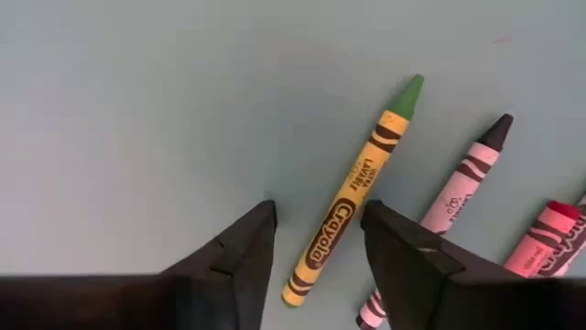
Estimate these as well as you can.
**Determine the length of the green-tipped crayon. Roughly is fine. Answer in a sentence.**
I'd put the green-tipped crayon at 9 centimeters.

